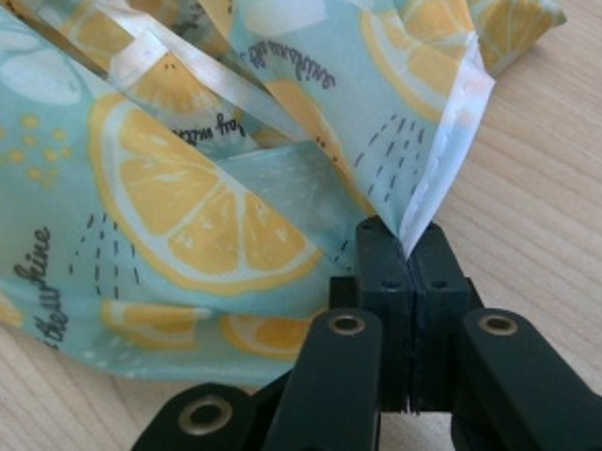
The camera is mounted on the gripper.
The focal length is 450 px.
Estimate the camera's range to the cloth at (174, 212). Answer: 0.100 metres
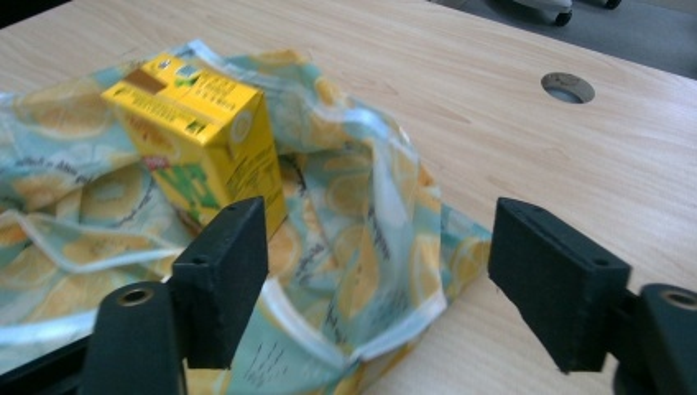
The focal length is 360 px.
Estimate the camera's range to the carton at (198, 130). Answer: 0.148 metres
